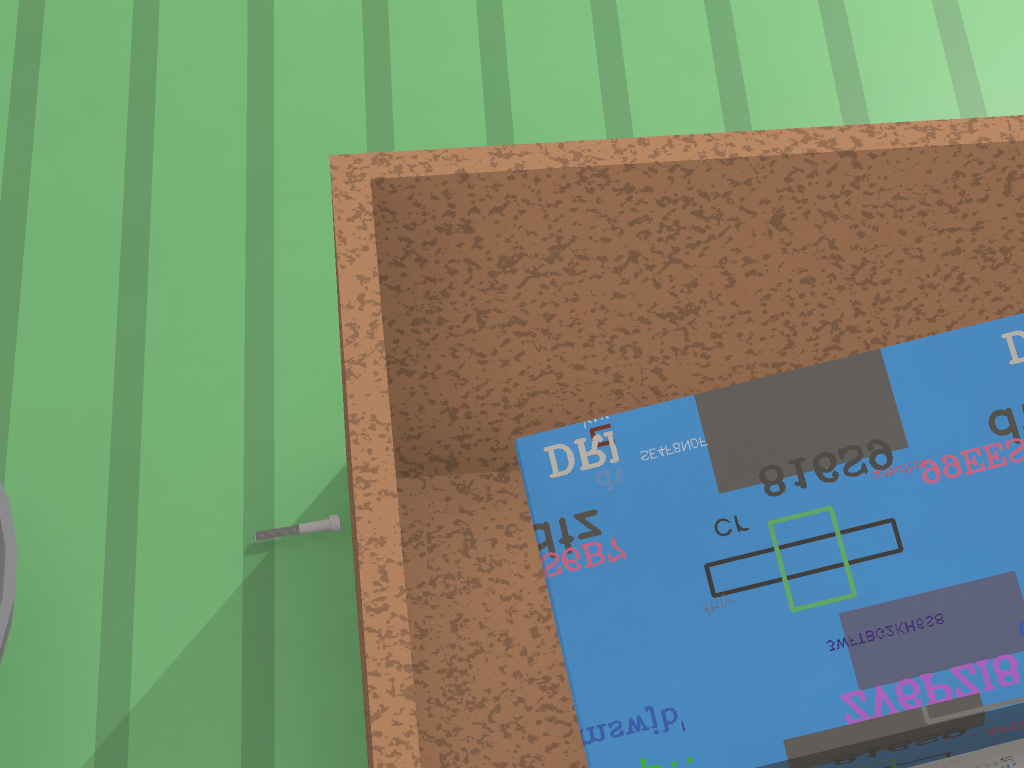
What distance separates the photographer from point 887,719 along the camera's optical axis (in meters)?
0.670

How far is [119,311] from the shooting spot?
2.888 ft

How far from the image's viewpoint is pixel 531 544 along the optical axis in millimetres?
813

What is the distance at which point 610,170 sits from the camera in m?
0.750

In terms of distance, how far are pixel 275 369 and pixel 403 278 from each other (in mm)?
104

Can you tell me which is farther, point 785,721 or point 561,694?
point 561,694

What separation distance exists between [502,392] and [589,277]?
0.161 ft

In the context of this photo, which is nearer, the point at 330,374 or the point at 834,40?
the point at 330,374

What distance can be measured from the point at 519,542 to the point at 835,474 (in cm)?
14.3

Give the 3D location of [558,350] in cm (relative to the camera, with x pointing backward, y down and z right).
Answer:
(-79.8, -0.9, 1.3)

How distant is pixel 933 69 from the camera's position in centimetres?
96.0

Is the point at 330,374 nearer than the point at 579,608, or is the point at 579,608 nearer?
the point at 579,608

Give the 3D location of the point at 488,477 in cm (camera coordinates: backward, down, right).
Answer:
(-83.0, 2.7, -0.7)

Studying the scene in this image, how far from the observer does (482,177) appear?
2.454 feet

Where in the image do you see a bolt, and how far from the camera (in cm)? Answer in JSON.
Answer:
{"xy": [301, 528], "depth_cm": 81.6}

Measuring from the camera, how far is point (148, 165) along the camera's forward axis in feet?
3.038

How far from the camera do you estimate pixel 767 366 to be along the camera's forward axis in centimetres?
81.0

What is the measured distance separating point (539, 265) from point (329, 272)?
0.135 m
